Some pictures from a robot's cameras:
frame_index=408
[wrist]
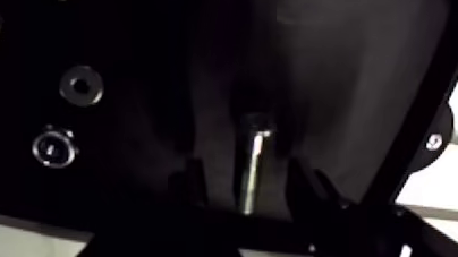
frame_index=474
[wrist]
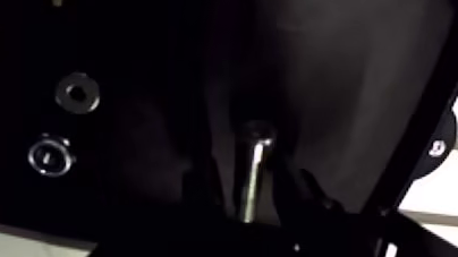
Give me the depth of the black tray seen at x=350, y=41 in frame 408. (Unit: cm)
15.8 cm
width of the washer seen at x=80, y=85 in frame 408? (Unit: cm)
1.8 cm
